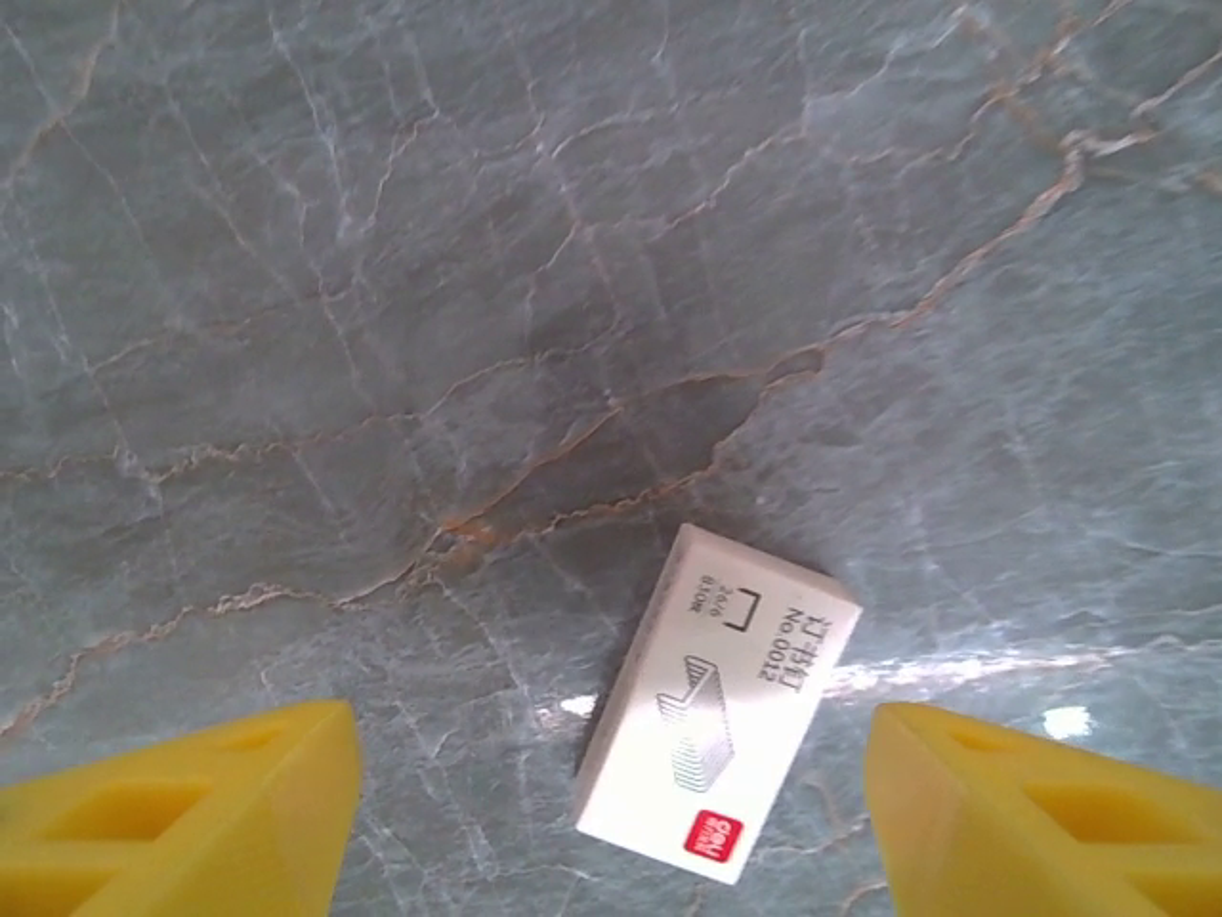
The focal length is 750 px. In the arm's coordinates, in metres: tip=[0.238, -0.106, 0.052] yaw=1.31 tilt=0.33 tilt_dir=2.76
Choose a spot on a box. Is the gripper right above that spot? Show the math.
Box: pixel (745, 631)
Going straight down, the gripper lands at: (603, 620)
Error right in the picture ≈ 0.023 m
Error up in the picture ≈ 0.003 m
Picture right, in the arm's axes = (cos(yaw), sin(yaw)) = (cos(1.31), sin(1.31)) = (0.258, 0.966)
Picture up, in the arm's axes = (-sin(yaw), cos(yaw)) = (-0.966, 0.258)
Move = error right × picture right + error up × picture up = 0.023 × (0.258, 0.966) + 0.003 × (-0.966, 0.258) = (0.003, 0.023) m
Target = tip + move = (0.238, -0.106) + (0.003, 0.023) = (0.241, -0.083) m
Distance to move = √(0.003² + 0.023²) = 0.023 m
Lined up (within 0.02 m)? 0.023 ≥ 0.02, so no
